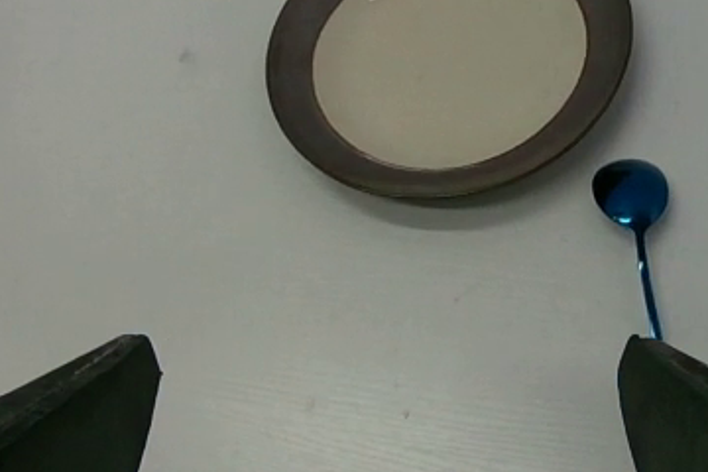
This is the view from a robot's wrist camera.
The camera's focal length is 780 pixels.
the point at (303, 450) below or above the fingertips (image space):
Below.
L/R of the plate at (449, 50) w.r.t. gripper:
Right.
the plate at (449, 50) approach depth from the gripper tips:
338 millimetres.
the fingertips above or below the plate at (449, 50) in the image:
Below.
